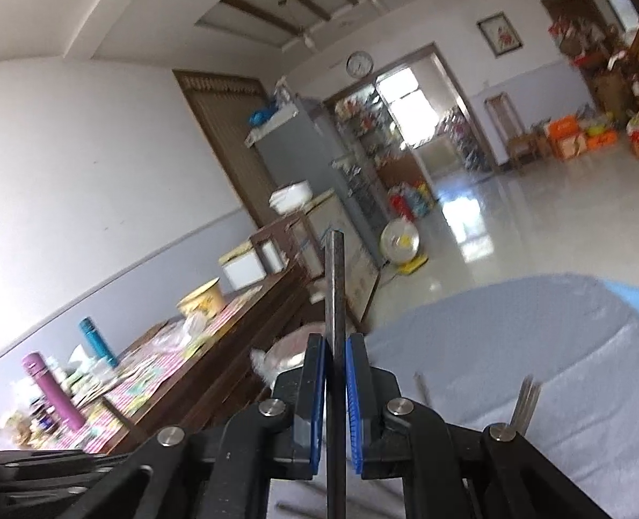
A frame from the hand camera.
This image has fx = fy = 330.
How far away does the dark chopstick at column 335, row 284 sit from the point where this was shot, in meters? Its depth is about 0.137 m.
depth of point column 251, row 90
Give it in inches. Looks like 142.6 in.
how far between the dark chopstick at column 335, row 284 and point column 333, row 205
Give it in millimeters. Estimated: 2598 mm.
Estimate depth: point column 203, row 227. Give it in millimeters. It's about 2280 mm away.
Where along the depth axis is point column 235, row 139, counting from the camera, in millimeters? Somewhere near 2969 mm.
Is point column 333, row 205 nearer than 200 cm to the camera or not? Nope
